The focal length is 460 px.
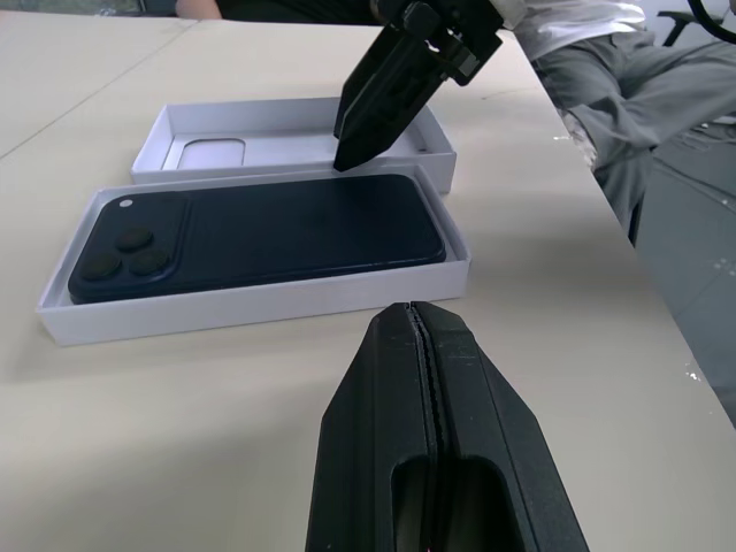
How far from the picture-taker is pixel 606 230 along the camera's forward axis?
0.813 feet

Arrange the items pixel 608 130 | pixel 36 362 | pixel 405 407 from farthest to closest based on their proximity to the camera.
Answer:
pixel 608 130 > pixel 36 362 > pixel 405 407

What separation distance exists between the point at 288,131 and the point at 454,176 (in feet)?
0.410

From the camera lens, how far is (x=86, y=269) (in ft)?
0.601

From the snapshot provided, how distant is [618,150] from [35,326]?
898 mm

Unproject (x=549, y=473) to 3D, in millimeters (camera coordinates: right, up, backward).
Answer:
(24, -26, -60)

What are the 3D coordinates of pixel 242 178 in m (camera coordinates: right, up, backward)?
(-0.065, 0.052, -0.236)

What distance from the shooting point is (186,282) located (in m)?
0.183

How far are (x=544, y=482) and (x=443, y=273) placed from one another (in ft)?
0.454

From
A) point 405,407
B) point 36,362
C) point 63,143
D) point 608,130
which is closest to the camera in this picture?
point 405,407

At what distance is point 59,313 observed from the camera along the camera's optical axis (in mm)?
170

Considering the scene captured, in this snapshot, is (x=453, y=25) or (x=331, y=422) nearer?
(x=331, y=422)

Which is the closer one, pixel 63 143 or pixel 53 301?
pixel 53 301

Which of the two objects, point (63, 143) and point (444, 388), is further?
point (63, 143)

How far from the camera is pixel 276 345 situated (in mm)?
183

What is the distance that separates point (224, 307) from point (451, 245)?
102 mm

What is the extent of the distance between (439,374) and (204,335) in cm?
13.9

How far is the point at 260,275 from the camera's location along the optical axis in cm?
18.6

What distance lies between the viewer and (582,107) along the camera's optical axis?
31.73 inches

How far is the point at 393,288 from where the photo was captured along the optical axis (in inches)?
7.62

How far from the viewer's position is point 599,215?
25.9 cm

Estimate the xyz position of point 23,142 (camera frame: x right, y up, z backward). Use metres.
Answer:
(-0.234, 0.093, -0.305)

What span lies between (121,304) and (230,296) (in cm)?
4.1
